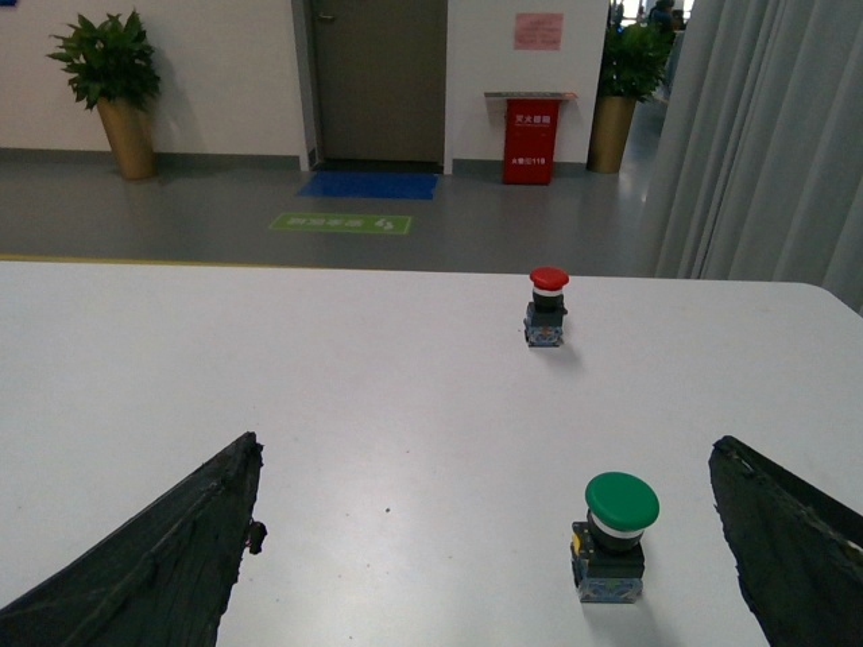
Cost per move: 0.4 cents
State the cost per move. 0.4 cents
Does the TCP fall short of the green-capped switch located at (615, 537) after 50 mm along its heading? yes
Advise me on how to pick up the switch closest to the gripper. Grip it gently by the sides of its square base and avoid pressing down on the cap.
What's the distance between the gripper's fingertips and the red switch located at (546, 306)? 434 mm
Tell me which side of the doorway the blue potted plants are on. The pots aren't blue; they are gold-coloured, with one on each side of the doorway.
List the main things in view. There are two push-button switches on a white table, with two dark gripper fingers in front, and potted plants, a door, a blue mat, a red box and a grey curtain behind.
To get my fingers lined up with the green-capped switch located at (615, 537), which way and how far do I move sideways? 84 mm to the right
